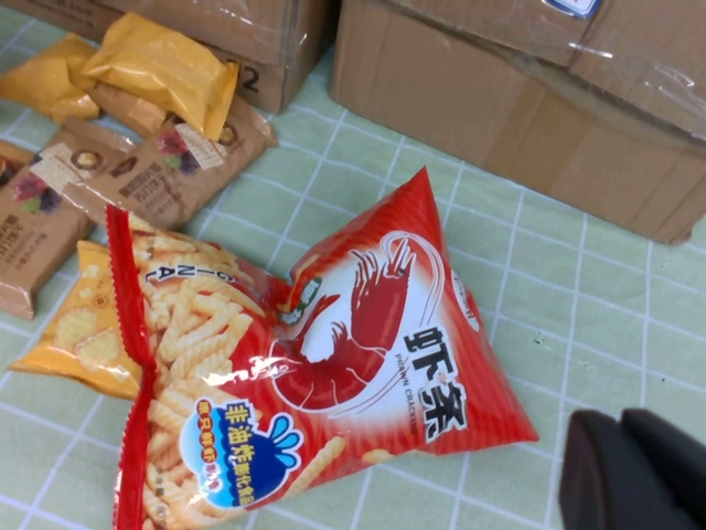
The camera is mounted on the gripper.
which nearer the red shrimp-chip bag at <330, 364> or the point at <428, 115>: the red shrimp-chip bag at <330, 364>
distance camera to the point at <275, 428>: 0.299 m
the point at <622, 49> distance from lens: 0.385 m
the point at <134, 190> distance from viewpoint: 0.402 m
distance camera to the point at <348, 447>: 0.311 m
depth of the point at <557, 52>: 0.402 m
the point at <107, 147> distance to camera: 0.426 m
